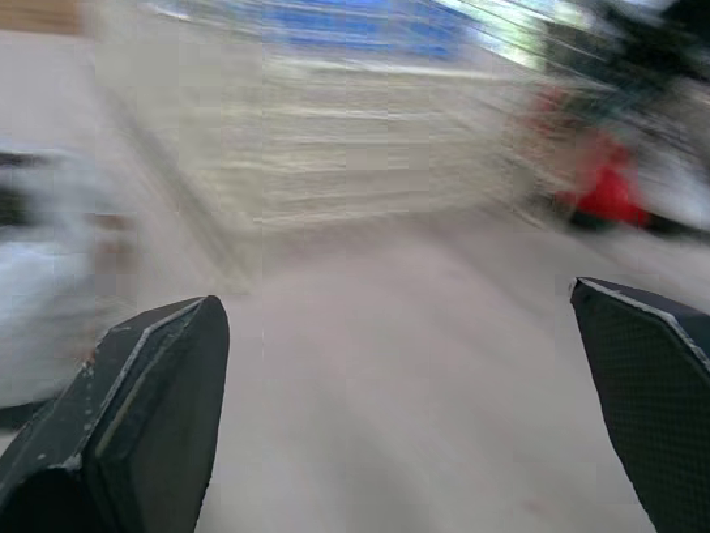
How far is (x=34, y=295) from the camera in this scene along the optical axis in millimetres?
142

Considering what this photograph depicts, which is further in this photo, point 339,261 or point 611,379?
point 339,261

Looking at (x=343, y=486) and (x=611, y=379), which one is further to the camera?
(x=343, y=486)

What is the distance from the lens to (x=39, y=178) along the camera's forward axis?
0.171 meters

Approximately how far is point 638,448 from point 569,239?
1.024 feet

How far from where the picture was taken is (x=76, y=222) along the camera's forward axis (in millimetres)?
160

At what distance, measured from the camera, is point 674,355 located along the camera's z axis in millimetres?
70

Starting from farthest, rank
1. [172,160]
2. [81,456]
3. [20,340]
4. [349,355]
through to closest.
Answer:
1. [172,160]
2. [349,355]
3. [20,340]
4. [81,456]

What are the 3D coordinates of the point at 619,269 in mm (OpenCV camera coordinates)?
(179, 2, 348)

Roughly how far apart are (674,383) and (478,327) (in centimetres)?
18.6

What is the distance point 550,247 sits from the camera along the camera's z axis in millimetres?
350

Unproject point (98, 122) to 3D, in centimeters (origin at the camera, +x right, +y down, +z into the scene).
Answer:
(-16.6, -9.3, 32.9)

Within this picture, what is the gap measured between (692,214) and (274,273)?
14.13 inches

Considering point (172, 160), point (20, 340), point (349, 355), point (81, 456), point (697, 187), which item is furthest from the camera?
point (697, 187)

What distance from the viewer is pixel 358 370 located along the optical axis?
8.26 inches

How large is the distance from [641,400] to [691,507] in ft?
0.052

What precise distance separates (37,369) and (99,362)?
0.114 metres

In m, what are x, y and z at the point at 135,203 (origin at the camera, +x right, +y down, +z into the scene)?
(-0.115, -0.033, 0.266)

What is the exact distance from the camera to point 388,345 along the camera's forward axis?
22.8 cm

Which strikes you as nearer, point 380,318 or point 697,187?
point 380,318

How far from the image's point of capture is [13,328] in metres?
0.143

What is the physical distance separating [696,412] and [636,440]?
16 millimetres

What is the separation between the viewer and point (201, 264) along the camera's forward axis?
0.788 ft
